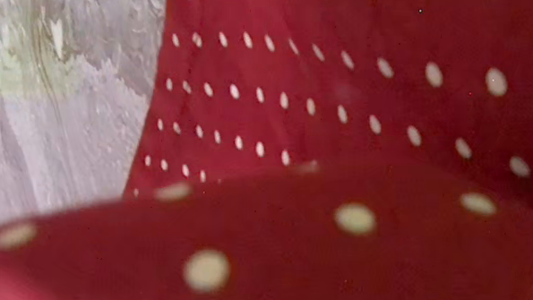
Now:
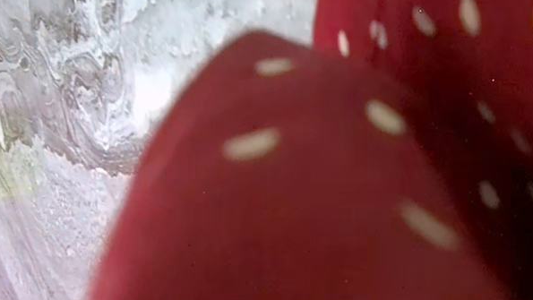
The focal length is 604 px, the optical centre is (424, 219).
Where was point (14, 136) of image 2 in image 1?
[77, 49]
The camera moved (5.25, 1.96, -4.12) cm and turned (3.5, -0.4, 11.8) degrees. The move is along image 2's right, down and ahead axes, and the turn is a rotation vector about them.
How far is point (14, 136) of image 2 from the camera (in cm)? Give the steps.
Same point in image 1: (77, 49)
Lens distortion: small, but non-square pixels can throw off triangulation
Estimated depth ≈ 32.3 cm
